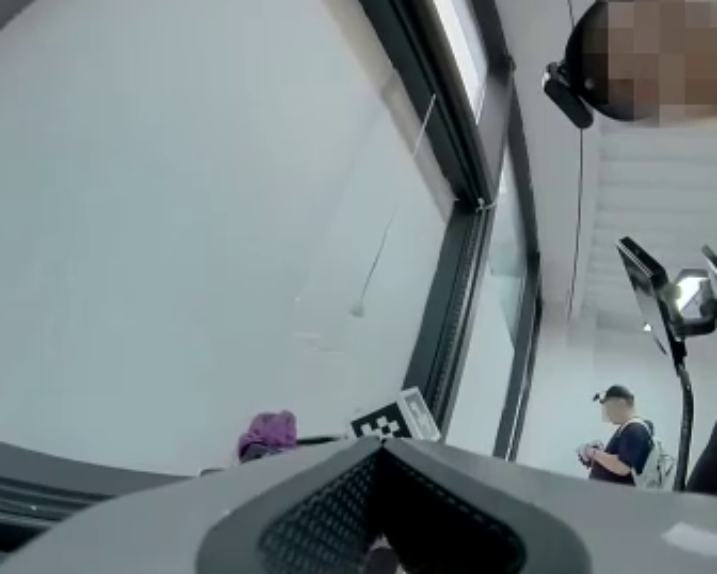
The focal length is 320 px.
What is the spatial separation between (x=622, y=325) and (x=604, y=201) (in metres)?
2.09

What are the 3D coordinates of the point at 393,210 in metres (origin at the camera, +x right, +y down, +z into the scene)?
(0.069, -0.154, 0.630)

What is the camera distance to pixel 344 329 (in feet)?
1.75

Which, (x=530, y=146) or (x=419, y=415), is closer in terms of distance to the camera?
(x=419, y=415)

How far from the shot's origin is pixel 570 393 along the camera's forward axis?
3.08 meters

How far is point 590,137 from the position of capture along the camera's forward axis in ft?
4.81

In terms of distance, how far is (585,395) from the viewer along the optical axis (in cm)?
301.7

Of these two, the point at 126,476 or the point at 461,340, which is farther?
the point at 461,340

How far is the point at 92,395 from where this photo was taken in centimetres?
23.2

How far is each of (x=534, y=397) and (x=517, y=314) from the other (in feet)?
3.84

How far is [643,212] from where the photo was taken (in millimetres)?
1924

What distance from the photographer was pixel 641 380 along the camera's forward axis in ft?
9.40

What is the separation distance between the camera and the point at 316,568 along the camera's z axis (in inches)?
2.73

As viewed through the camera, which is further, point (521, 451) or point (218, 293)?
point (521, 451)

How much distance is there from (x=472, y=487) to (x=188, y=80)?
388mm

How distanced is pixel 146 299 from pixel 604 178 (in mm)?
2587

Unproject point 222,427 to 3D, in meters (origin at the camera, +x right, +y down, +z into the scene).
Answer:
(-0.161, 0.165, 0.349)
